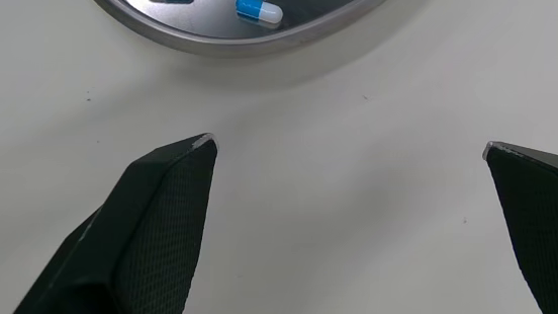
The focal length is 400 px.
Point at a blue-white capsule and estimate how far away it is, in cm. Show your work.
Location: (250, 7)
Endpoints: (235, 2), (282, 18)
Size in the image = √((282 − 235)² + (18 − 2)²) = 50 px
Actual size ≈ 1.9 cm
Distance = focal length × actual size / size in the image = 400 × 1.9 / 50 = 15.2 cm
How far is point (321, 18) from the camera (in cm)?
14.1
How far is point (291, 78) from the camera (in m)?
0.16
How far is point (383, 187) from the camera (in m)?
0.15
